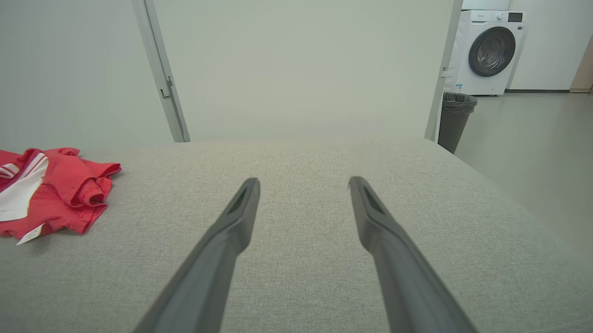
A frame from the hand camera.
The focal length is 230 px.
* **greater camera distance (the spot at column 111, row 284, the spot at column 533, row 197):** The spot at column 533, row 197
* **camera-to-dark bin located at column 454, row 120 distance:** 44.4 inches
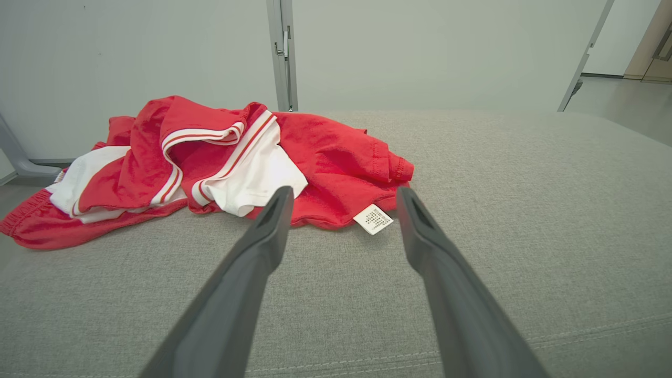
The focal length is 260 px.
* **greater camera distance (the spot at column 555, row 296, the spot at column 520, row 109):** The spot at column 520, row 109
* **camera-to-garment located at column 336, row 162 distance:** 11.1 inches
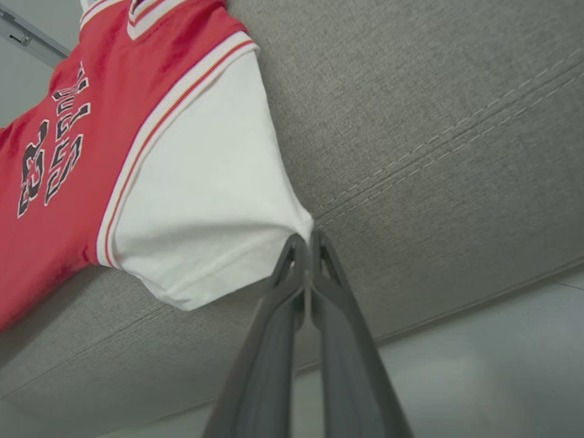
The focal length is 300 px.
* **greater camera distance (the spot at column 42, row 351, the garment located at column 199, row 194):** The spot at column 42, row 351
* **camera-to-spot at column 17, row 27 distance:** 24.9 inches
